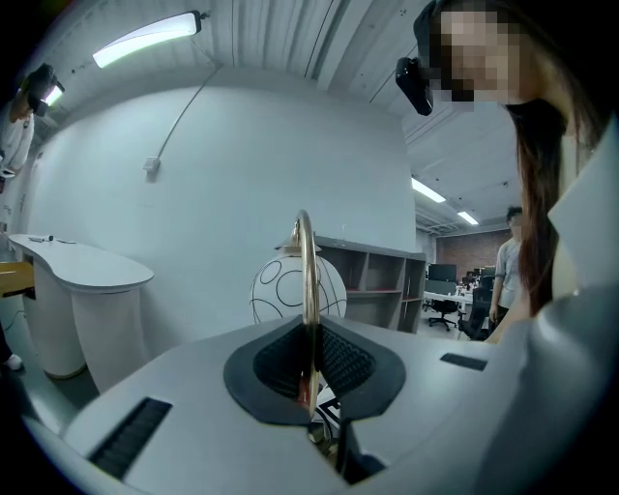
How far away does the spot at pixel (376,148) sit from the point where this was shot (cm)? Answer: 101.7
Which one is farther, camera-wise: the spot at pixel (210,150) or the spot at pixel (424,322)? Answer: spot at pixel (424,322)
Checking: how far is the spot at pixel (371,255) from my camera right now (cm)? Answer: 89.4
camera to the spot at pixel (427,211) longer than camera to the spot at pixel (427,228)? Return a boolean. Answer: false
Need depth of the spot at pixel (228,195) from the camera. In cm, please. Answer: 71.3
